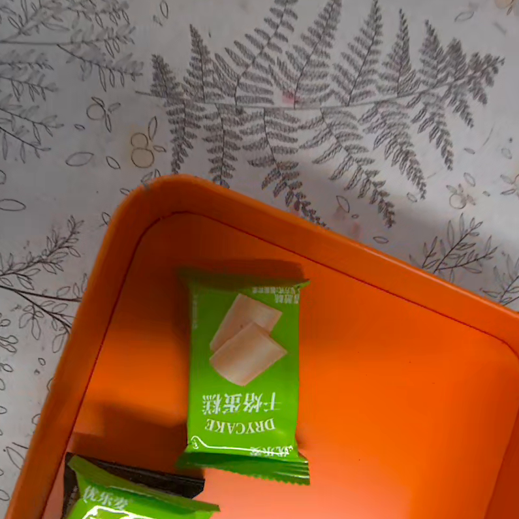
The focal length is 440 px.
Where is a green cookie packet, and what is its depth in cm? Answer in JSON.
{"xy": [243, 311], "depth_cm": 16.9}
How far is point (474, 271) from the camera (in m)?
0.20
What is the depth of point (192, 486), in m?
0.17
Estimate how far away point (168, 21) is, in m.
0.18
